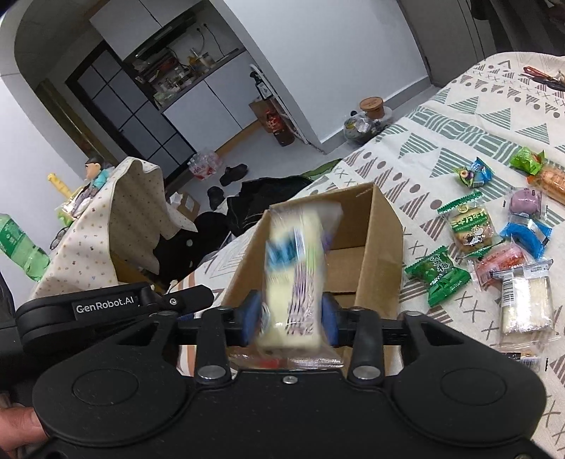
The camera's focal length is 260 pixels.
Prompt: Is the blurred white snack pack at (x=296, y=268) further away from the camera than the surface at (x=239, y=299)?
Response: no

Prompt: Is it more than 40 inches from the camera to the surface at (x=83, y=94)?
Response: yes

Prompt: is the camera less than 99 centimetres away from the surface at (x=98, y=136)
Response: no

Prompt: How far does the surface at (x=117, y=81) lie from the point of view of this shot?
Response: 205.7 centimetres

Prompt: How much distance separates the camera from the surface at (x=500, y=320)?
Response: 16.9 centimetres

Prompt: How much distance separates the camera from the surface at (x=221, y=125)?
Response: 230.8 centimetres

